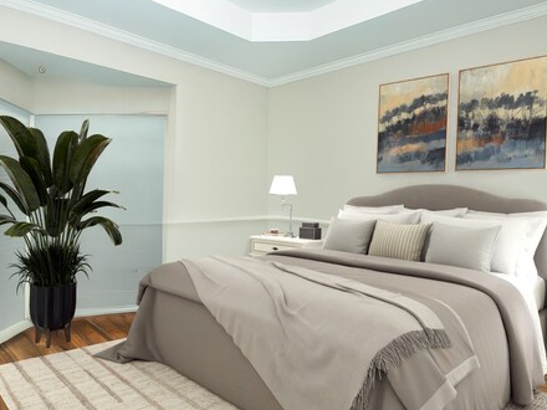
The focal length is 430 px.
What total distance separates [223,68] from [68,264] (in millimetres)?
2718

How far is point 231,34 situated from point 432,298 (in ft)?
9.87

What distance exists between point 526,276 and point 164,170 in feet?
11.1

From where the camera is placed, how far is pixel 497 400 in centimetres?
215

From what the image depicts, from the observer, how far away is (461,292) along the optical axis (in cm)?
224

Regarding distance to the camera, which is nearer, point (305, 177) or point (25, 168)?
point (25, 168)

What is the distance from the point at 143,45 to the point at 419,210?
2.95 metres

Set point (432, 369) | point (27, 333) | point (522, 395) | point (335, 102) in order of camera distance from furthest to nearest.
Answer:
point (335, 102)
point (27, 333)
point (522, 395)
point (432, 369)

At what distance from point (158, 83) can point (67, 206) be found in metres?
1.73

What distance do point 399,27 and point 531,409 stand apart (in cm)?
303

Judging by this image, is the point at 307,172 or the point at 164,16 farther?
the point at 307,172

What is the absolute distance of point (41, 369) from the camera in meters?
2.75

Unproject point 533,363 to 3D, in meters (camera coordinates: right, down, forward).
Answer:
(1.46, 0.89, 2.45)

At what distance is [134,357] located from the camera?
2870mm

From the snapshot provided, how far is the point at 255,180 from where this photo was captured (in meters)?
5.27

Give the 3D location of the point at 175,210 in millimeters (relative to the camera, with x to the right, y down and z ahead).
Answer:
(-1025, 59, 4433)

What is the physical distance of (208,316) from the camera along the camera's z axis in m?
2.40

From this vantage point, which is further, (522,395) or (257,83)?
(257,83)

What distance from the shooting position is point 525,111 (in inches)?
135

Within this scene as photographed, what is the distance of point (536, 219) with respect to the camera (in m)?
3.10

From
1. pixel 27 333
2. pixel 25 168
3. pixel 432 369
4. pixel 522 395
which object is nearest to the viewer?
pixel 432 369

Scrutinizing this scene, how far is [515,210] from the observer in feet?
11.0

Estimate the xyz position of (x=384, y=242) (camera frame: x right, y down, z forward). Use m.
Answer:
(0.83, 0.28, 3.23)
